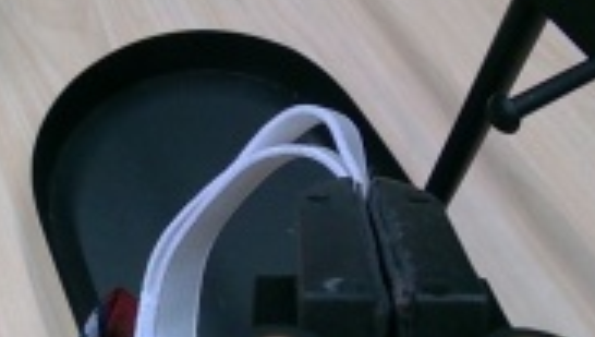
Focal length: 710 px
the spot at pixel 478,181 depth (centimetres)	36.2
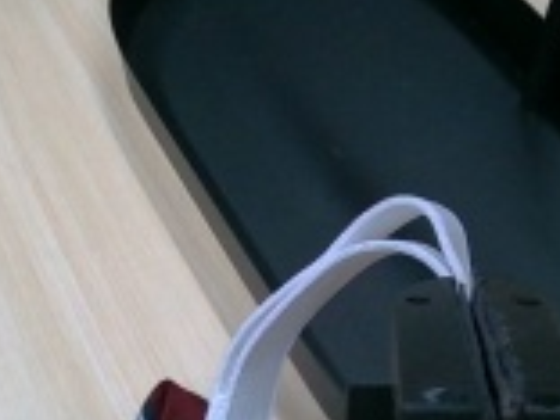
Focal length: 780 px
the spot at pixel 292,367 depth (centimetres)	25.1
